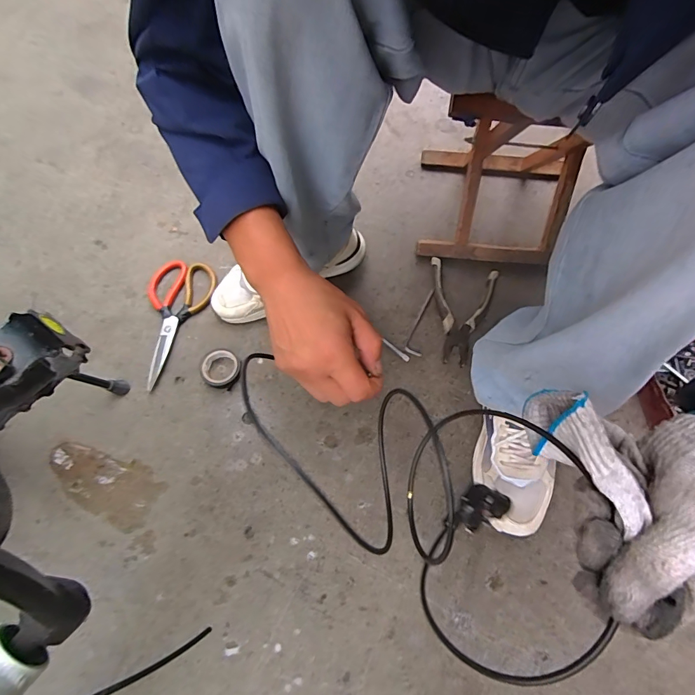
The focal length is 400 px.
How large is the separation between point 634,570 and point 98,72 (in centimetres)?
125.8

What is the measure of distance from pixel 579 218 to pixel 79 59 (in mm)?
1163

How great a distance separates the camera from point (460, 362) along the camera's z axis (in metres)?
0.647

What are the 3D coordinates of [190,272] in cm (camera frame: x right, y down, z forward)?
(-27.8, -13.2, 70.3)

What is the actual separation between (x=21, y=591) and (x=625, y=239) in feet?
1.426

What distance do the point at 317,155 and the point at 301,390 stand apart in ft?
1.167

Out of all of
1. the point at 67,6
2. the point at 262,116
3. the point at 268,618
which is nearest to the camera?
the point at 262,116

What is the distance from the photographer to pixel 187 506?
560 mm

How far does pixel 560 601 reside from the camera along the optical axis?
1.679 ft

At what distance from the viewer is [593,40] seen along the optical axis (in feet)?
1.127

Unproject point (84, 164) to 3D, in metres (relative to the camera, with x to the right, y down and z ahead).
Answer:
(-0.529, -0.368, 0.802)

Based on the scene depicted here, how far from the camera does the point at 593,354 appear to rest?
1.059 feet

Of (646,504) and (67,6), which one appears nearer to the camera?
(646,504)

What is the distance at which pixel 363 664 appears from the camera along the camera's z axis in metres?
0.485

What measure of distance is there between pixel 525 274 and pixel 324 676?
0.658 meters

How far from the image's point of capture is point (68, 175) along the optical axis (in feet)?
2.618

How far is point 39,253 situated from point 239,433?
20.09 inches

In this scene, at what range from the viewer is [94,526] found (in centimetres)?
54.3

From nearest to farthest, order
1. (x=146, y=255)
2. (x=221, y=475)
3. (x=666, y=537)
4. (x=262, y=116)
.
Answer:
(x=666, y=537) < (x=262, y=116) < (x=221, y=475) < (x=146, y=255)

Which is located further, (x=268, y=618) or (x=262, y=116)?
(x=268, y=618)

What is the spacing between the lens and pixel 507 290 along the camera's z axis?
689 mm

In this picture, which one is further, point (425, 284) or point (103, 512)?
point (425, 284)

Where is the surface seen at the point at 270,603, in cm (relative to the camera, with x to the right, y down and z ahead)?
(-9.9, 32.8, 51.1)
